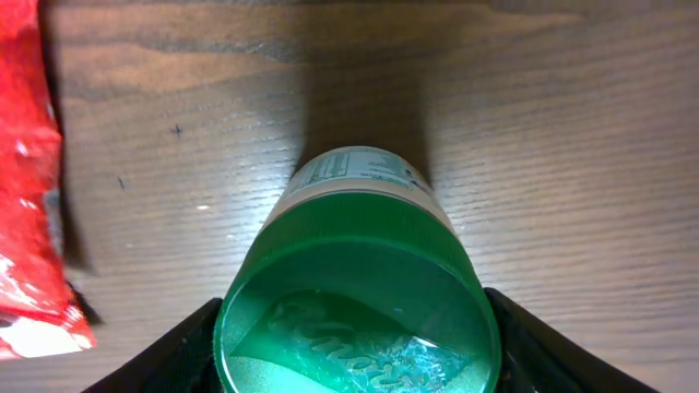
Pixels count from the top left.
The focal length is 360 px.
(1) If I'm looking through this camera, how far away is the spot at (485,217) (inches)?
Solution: 6.2 inches
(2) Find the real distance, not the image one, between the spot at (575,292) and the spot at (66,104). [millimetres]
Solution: 243 millimetres
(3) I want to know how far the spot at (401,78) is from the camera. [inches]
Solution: 5.5 inches
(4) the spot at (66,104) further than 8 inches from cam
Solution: no
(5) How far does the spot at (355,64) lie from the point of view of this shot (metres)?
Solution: 0.138 metres
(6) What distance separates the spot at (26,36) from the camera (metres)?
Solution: 0.126 metres
